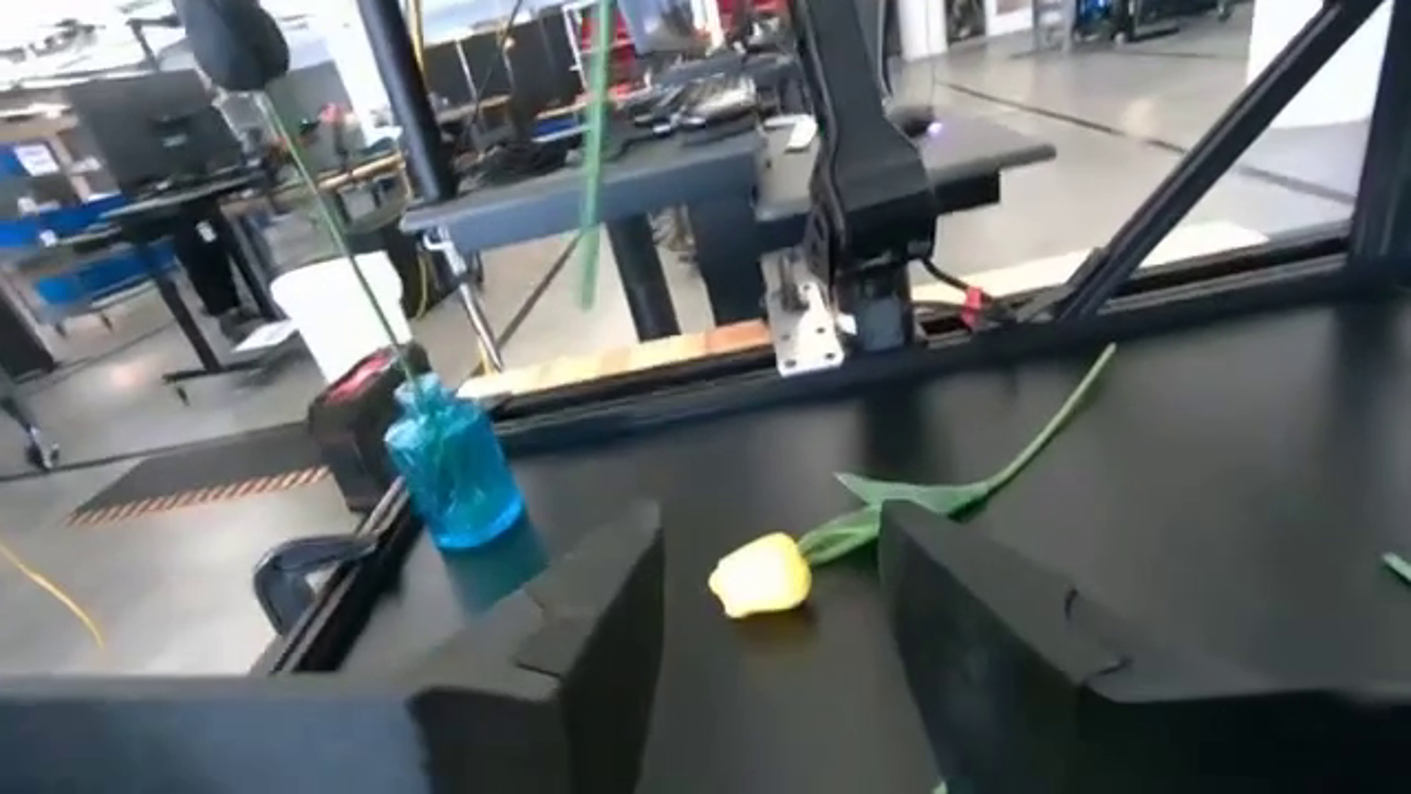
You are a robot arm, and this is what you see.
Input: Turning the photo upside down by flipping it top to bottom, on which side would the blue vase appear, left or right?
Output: left
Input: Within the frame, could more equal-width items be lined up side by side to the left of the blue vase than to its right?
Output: no
